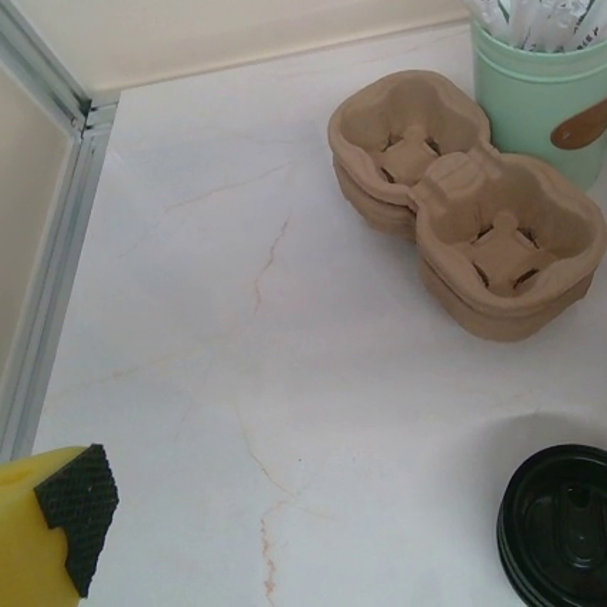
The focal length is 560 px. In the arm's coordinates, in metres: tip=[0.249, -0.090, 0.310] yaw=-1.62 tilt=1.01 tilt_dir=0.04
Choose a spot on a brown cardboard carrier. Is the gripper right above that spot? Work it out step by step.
Brown cardboard carrier: at (512, 240)
Where the gripper would land: (456, 573)
Offset right in the picture ≈ 0.057 m
Offset up in the picture ≈ 0.202 m
Picture right, in the arm's axes = (cos(yaw), sin(yaw)) = (cos(-1.62), sin(-1.62)) = (-0.049, -0.999)
Picture up, in the arm's axes = (-sin(yaw), cos(yaw)) = (0.999, -0.049)
Move = offset right * picture right + offset up * picture up = 0.057 * (-0.049, -0.999) + 0.202 * (0.999, -0.049) = (0.199, -0.067) m
New position = tip + move = (0.249, -0.090) + (0.199, -0.067) = (0.448, -0.157) m
Length of the move = sqrt(0.199^2 + (-0.067)^2) = 0.210 m
Lined up (within 0.02 m)? 0.210 >= 0.02, so no
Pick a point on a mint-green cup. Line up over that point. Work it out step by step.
Mint-green cup: at (532, 94)
Where the gripper would land: (456, 573)
Offset right in the picture ≈ 0.076 m
Offset up in the picture ≈ 0.266 m
Picture right, in the arm's axes = (cos(yaw), sin(yaw)) = (cos(-1.62), sin(-1.62)) = (-0.049, -0.999)
Picture up, in the arm's axes = (-sin(yaw), cos(yaw)) = (0.999, -0.049)
Move = offset right * picture right + offset up * picture up = 0.076 * (-0.049, -0.999) + 0.266 * (0.999, -0.049) = (0.262, -0.089) m
New position = tip + move = (0.249, -0.090) + (0.262, -0.089) = (0.511, -0.179) m
Length of the move = sqrt(0.262^2 + (-0.089)^2) = 0.277 m
Lined up before moving (within 0.02 m)? 0.277 >= 0.02, so no
